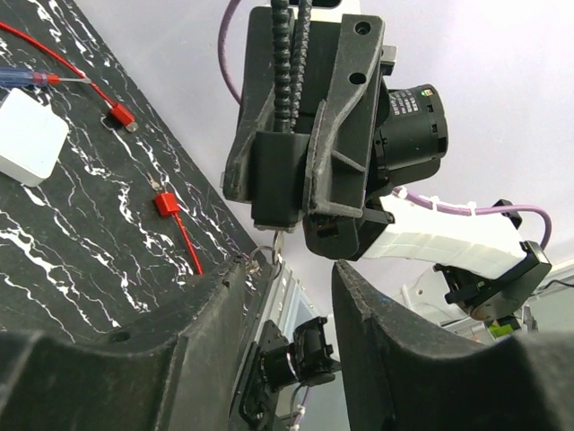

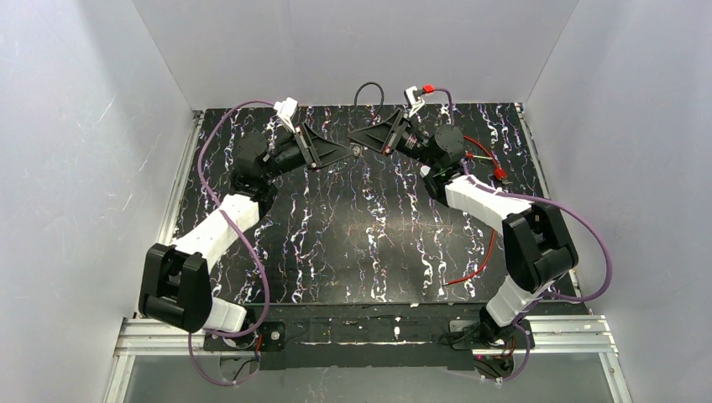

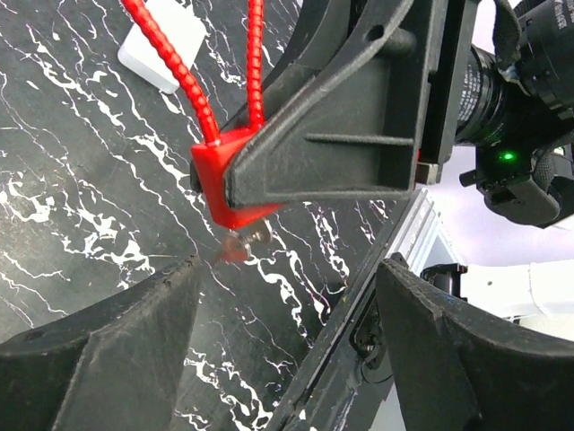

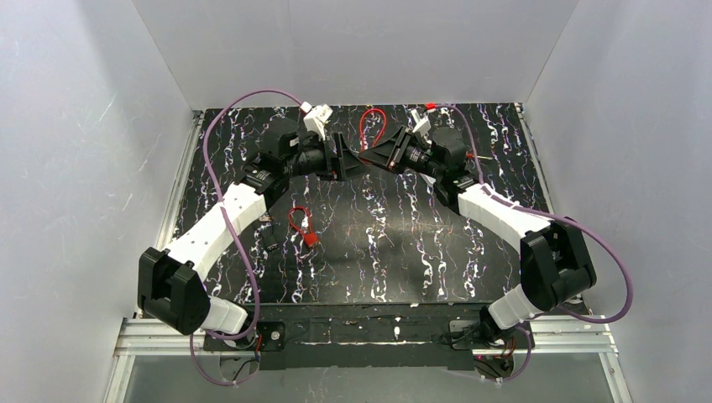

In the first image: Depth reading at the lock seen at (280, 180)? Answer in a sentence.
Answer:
The lock seen at (280, 180) appears at a camera distance of 12.7 cm.
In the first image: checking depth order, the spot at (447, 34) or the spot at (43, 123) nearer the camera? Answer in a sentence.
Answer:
For the spot at (447, 34) versus the spot at (43, 123), closer to the camera is the spot at (43, 123).
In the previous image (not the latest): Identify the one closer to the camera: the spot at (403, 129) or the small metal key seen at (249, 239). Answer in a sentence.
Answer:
Out of the spot at (403, 129) and the small metal key seen at (249, 239), closest to the camera is the spot at (403, 129).
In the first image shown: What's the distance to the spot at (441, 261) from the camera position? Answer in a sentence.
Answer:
The spot at (441, 261) appears at a camera distance of 39.2 cm.
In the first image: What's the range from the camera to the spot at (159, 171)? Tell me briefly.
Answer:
The depth of the spot at (159, 171) is 65.1 cm.
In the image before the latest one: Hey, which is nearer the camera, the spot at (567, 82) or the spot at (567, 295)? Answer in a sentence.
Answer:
Comparing the spot at (567, 82) with the spot at (567, 295), the nearer to the camera is the spot at (567, 82).
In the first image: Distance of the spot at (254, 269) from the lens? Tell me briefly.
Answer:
The scene depth at the spot at (254, 269) is 76.5 cm.
